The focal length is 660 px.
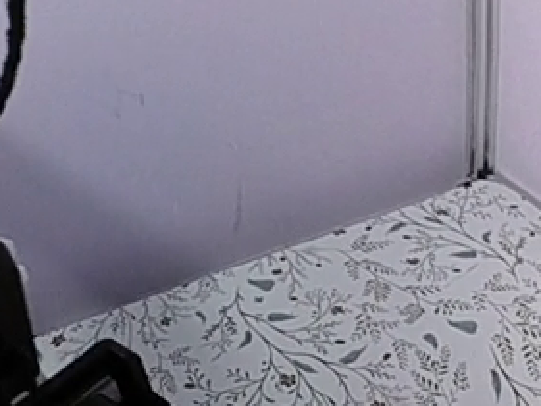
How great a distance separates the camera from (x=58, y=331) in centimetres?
69.6

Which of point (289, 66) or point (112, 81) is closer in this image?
point (112, 81)

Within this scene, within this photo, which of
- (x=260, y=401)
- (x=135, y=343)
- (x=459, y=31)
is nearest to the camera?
(x=260, y=401)

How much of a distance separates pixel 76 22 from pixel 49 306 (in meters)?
0.34

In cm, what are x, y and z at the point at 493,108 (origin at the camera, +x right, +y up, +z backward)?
(30.3, 13.2, -85.7)

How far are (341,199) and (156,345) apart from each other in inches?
12.89

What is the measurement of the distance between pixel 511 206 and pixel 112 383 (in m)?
0.70

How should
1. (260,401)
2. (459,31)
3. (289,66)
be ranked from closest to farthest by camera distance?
(260,401), (289,66), (459,31)

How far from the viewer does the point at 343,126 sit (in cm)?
81.0

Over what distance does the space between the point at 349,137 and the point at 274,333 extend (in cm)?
28.8

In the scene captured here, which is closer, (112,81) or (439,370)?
(439,370)

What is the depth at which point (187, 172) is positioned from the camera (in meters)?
0.76

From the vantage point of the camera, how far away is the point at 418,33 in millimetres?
793

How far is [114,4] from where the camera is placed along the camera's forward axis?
63.7 centimetres

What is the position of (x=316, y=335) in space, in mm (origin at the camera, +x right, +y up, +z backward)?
(46, -131, -641)

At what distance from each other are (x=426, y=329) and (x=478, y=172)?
0.37 meters

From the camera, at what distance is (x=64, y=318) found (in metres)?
0.77

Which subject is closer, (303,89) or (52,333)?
(52,333)

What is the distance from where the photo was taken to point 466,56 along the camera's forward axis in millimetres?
835

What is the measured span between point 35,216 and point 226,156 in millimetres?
230

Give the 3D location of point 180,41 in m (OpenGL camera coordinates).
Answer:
(-0.096, 0.173, -0.684)

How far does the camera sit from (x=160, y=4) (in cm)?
65.7

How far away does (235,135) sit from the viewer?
0.76 meters
